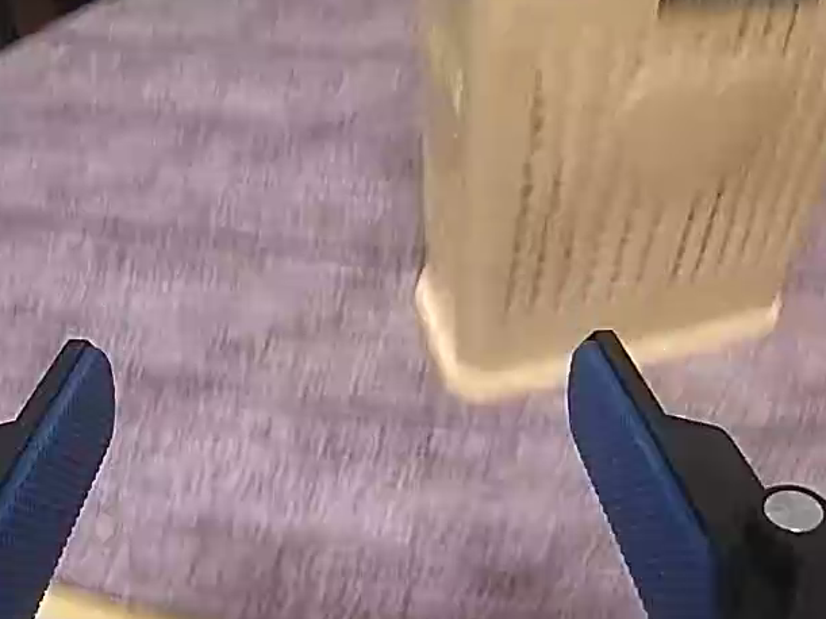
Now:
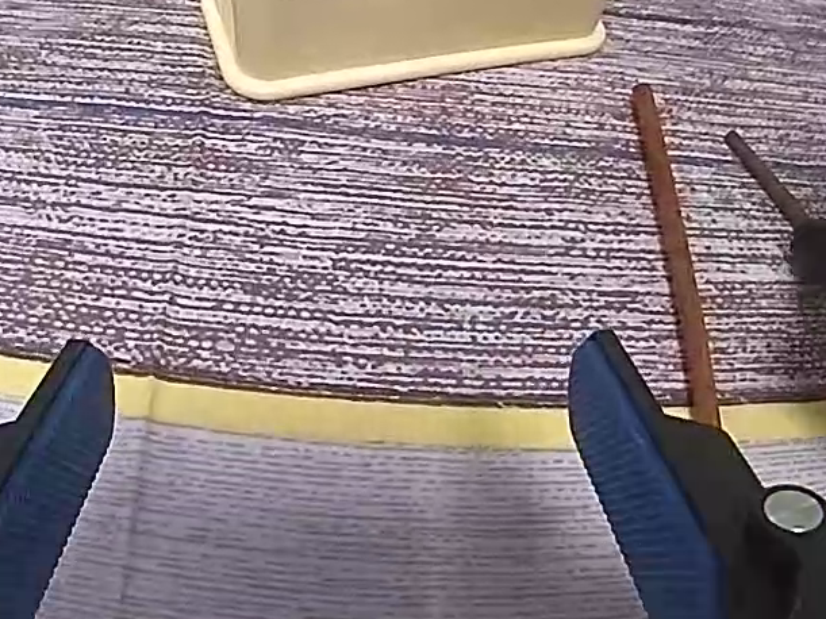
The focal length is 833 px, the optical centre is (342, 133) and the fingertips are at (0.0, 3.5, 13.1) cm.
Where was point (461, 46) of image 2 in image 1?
[653, 337]
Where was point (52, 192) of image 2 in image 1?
[293, 488]
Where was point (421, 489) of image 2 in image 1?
out of view
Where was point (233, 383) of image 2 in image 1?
out of view
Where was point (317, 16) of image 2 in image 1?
[530, 328]
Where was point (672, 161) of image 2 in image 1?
out of view
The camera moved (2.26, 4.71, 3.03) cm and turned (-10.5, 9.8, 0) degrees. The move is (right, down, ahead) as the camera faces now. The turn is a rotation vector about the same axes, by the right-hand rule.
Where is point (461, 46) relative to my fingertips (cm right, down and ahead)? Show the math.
In image 1: (653, 337)
Lens distortion: too large to triangulate
Depth ≈ 26.0 cm
Right of the camera = (x − centre x) × depth ÷ focal length = (461 − 342) × 26.0 ÷ 833 = 3.7 cm
Down from the camera = (y − centre y) × depth ÷ focal length = (46 − 133) × 26.0 ÷ 833 = -2.7 cm
From the fingertips = (right, down, depth) − fingertips = (3.7, -2.7, 26.0) − (0.0, 3.5, 13.1) = (3.7, -6.2, 12.9) cm
Is that point where the fingertips would close? no
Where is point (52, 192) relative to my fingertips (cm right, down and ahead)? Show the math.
In image 1: (293, 488)
Lens distortion: too large to triangulate
Depth ≈ 21.4 cm
Right of the camera ≈ -7.8 cm
Down from the camera ≈ 1.6 cm
From the fingertips = (right, down, depth) − fingertips = (-7.8, 1.6, 21.4) − (0.0, 3.5, 13.1) = (-7.8, -1.9, 8.3) cm
Is that point where the fingertips would close? no
